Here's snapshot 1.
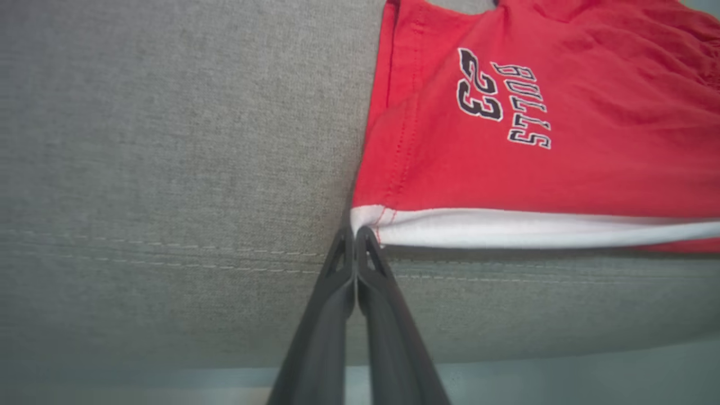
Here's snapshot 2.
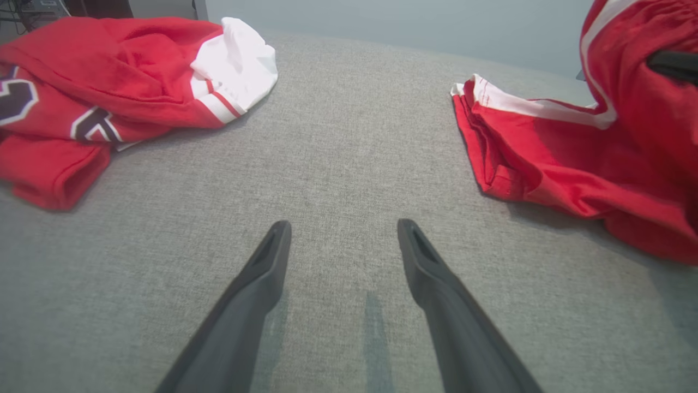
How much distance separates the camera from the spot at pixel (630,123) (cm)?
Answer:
Approximately 16.7 cm.
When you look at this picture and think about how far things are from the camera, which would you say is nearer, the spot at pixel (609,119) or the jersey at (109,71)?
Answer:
The jersey at (109,71).
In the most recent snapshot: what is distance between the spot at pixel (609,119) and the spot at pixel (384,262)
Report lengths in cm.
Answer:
Approximately 20.4 cm.
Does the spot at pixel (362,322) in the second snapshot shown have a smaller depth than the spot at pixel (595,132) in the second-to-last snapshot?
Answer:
Yes.
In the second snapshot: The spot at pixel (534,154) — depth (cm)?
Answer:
Approximately 20.7 cm.
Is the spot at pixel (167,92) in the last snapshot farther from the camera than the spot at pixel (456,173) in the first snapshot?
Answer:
Yes.
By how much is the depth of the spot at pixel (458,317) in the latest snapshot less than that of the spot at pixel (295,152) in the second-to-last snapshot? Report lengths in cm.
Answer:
5.5 cm.
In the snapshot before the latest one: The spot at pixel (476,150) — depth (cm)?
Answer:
Approximately 12.9 cm.
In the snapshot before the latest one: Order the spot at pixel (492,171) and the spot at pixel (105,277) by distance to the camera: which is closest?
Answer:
The spot at pixel (105,277).
